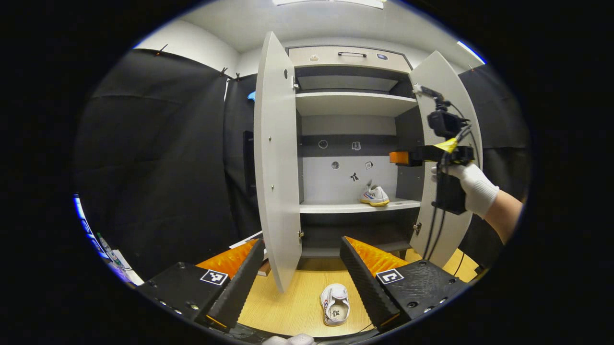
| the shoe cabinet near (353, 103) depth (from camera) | 20.2 in |
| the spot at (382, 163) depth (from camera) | 27.7 in |
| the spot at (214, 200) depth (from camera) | 31.6 in |
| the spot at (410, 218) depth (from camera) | 19.5 in |
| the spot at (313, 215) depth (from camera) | 29.1 in |
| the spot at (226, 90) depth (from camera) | 34.3 in |
